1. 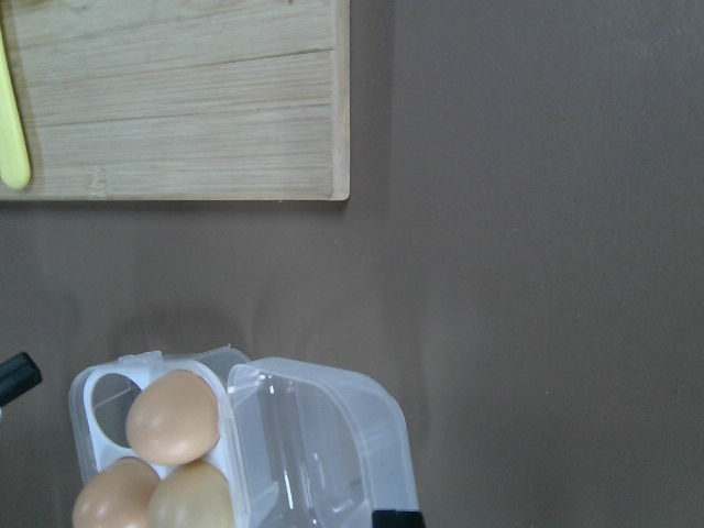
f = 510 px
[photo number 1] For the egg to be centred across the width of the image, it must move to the right.
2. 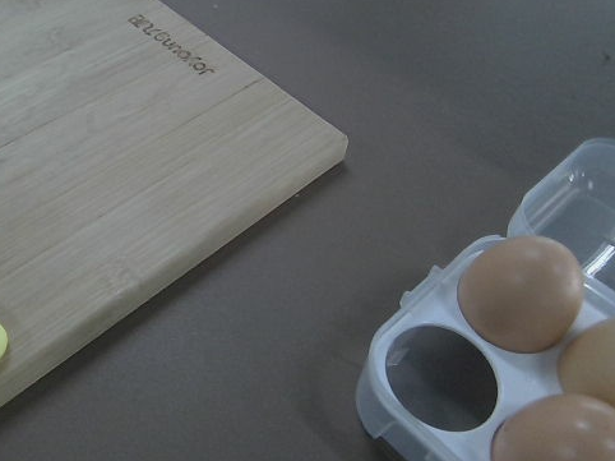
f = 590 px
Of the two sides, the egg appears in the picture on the right.
